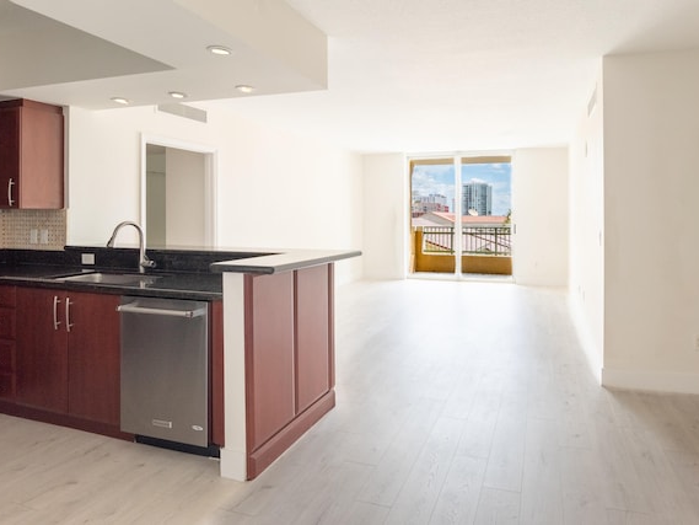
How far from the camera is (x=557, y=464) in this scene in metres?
2.50

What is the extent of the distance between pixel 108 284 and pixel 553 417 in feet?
8.89

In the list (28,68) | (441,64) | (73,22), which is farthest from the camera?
(441,64)

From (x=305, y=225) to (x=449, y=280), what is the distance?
11.1 ft

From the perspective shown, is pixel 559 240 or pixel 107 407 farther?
pixel 559 240

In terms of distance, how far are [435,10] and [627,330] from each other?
8.54 feet

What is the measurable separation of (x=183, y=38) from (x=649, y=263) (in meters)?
3.38

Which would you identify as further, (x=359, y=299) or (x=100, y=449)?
(x=359, y=299)

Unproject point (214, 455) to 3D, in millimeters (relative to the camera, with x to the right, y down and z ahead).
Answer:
(-680, 971, 2589)

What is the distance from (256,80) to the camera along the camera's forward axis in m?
3.34

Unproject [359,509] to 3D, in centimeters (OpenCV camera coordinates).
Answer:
(4, 103, 213)

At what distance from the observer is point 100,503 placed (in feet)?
7.22

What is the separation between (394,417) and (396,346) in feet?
5.79

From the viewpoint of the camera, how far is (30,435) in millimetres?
2907

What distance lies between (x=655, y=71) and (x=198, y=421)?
12.3ft

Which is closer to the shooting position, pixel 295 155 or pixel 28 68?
pixel 28 68

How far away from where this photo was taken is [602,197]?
379cm

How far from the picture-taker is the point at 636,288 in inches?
145

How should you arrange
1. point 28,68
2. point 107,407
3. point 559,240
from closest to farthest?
point 107,407 → point 28,68 → point 559,240

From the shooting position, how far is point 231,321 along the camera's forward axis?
241 cm

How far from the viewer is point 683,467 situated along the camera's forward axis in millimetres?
2451

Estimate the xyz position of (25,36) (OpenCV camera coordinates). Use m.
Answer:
(-2.17, -1.51, 3.46)

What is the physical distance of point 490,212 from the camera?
9.81m
